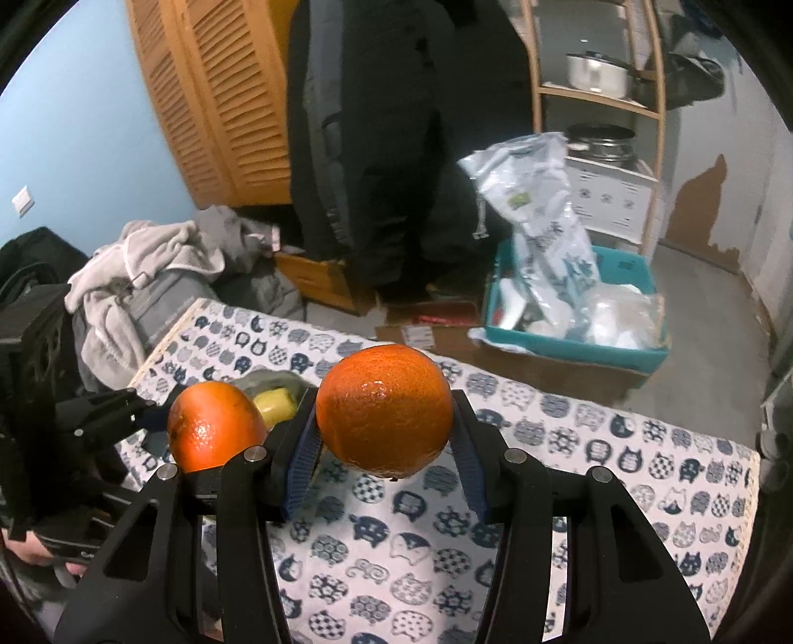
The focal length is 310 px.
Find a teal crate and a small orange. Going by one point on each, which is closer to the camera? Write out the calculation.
Teal crate: pixel (620, 267), depth ≈ 52.1 cm
Small orange: pixel (384, 403), depth ≈ 8.8 cm
Compare the depths: 8.8 < 52.1
Closer: small orange
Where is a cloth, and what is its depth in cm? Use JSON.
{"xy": [409, 544], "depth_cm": 26.7}
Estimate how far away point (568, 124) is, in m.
0.62
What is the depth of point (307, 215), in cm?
68.5
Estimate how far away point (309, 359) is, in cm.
48.0
